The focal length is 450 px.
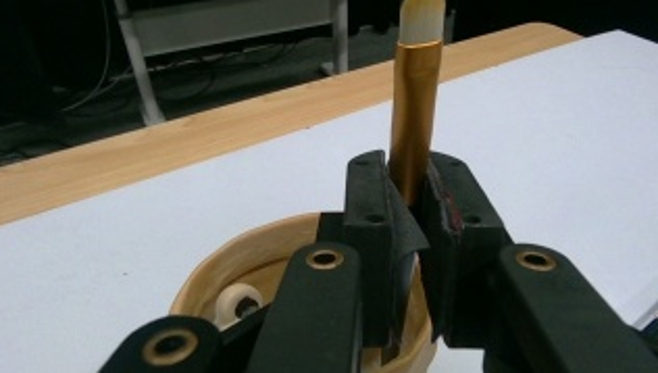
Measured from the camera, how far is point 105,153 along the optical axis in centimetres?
35.9

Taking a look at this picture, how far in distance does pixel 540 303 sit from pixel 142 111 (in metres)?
1.707

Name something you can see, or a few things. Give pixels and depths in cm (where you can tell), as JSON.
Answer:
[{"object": "tan cup", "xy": [238, 280]}, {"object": "small brush", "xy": [415, 76], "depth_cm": 8.8}]

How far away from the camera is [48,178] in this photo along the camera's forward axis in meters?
0.336

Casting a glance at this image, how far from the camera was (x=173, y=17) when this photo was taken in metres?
1.469

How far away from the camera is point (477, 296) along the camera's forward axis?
80 millimetres

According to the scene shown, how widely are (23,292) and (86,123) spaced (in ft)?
5.388

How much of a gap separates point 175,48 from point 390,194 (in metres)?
1.593

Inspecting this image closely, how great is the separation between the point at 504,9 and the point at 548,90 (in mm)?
1065

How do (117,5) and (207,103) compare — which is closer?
(117,5)

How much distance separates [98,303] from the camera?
0.754 feet

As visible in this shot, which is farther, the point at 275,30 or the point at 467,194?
the point at 275,30

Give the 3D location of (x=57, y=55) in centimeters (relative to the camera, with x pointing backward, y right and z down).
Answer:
(-147.0, -85.9, -41.7)

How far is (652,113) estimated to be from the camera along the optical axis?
13.71 inches

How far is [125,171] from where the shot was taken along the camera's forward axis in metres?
0.339

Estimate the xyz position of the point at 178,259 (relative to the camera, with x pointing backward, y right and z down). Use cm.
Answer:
(-24.9, -8.0, 3.9)

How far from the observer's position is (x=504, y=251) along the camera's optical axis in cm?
7.3

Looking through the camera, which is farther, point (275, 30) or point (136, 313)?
point (275, 30)
